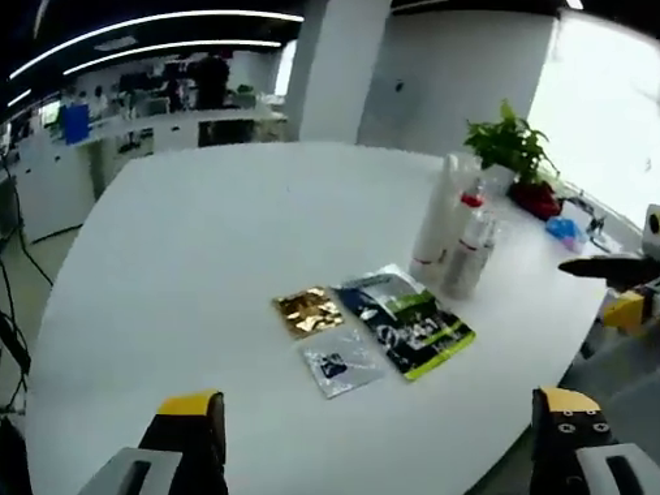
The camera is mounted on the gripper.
Checking: how far is the spot at pixel 319,289 from my camera right now in cm? Answer in JSON. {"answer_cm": 33.1}
Checking: how far is the spot at pixel 438,232 from my camera right now in cm? Answer in JSON. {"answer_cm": 33.0}
Checking: how far is the spot at pixel 512,266 from my camera right now in cm? Answer in JSON. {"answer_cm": 45.6}
